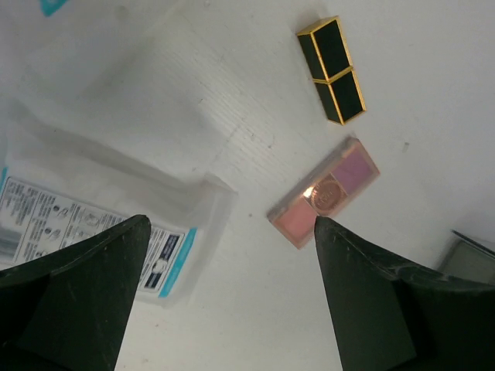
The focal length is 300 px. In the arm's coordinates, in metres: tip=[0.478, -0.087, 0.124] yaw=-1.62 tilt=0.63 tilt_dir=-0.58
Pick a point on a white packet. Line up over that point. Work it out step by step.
White packet: at (69, 187)
Spot straight below the gripper: (192, 168)
Offset right in the picture ≈ -0.082 m
Offset up in the picture ≈ 0.002 m
Picture right, in the arm's axes = (cos(yaw), sin(yaw)) = (cos(-1.62), sin(-1.62)) = (-0.049, -0.999)
Picture up, in the arm's axes = (-sin(yaw), cos(yaw)) = (0.999, -0.049)
Move = offset right × picture right + offset up × picture up = -0.082 × (-0.049, -0.999) + 0.002 × (0.999, -0.049) = (0.006, 0.082) m
Goal = tip + move = (0.478, -0.087) + (0.006, 0.082) = (0.484, -0.005) m
Length of the move = √(0.006² + 0.082²) = 0.082 m
Lined up before moving (within 0.02 m)? 0.082 ≥ 0.02, so no
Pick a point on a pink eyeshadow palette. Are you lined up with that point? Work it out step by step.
Pink eyeshadow palette: at (348, 170)
Spot straight below the gripper: (192, 168)
Offset right in the picture ≈ 0.138 m
Offset up in the picture ≈ -0.011 m
Picture right, in the arm's axes = (cos(yaw), sin(yaw)) = (cos(-1.62), sin(-1.62)) = (-0.049, -0.999)
Picture up, in the arm's axes = (-sin(yaw), cos(yaw)) = (0.999, -0.049)
Move = offset right × picture right + offset up × picture up = 0.138 × (-0.049, -0.999) + (-0.011) × (0.999, -0.049) = (-0.018, -0.137) m
Goal = tip + move = (0.478, -0.087) + (-0.018, -0.137) = (0.460, -0.224) m
Length of the move = √((-0.018)² + (-0.137)²) = 0.138 m
Lined up (within 0.02 m)? 0.138 ≥ 0.02, so no
